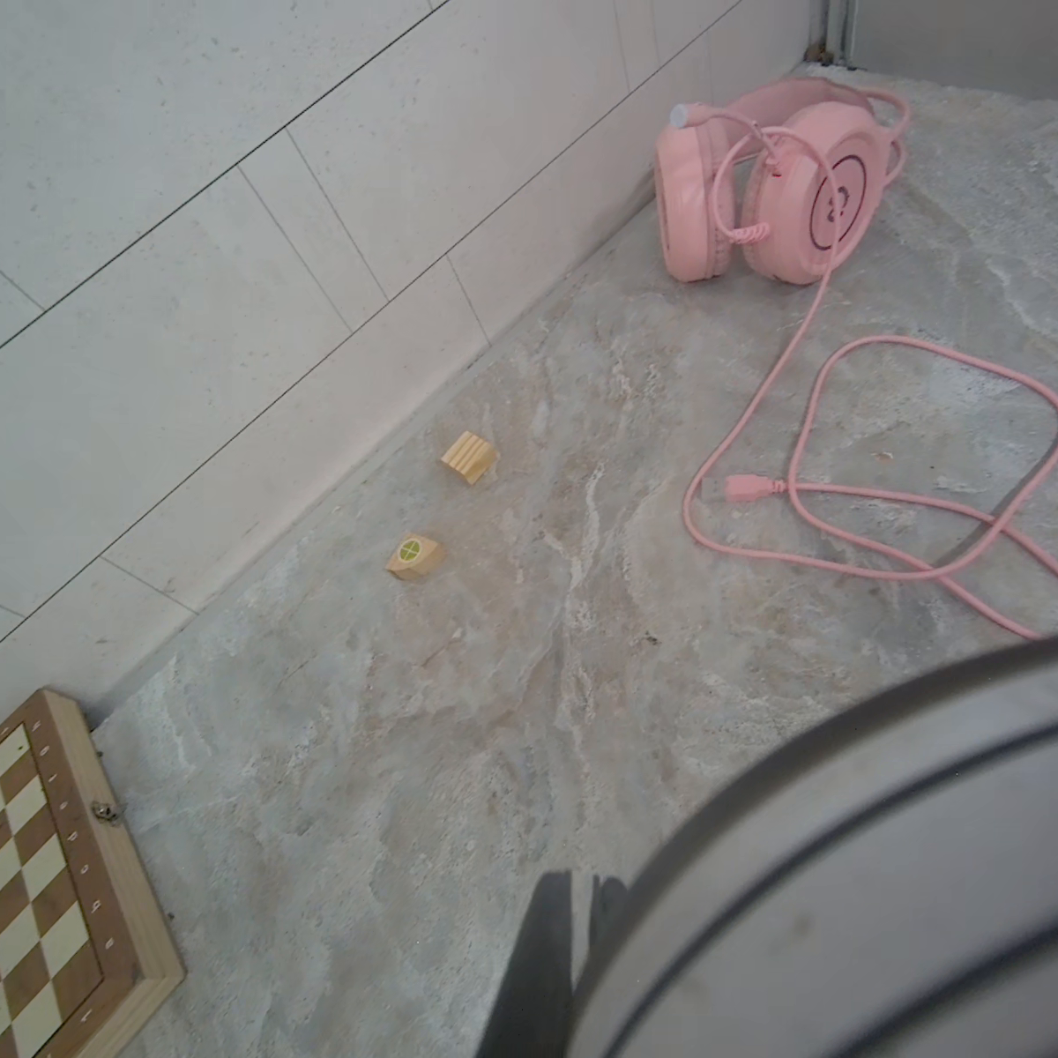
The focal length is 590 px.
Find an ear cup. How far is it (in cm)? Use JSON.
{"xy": [807, 211], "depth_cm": 38.5}
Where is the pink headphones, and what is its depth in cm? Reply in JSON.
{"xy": [807, 122], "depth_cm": 36.9}
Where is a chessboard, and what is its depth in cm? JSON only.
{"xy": [43, 949], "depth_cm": 33.3}
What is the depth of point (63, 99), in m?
0.302
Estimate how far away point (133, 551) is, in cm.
43.6
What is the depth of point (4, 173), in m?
0.301
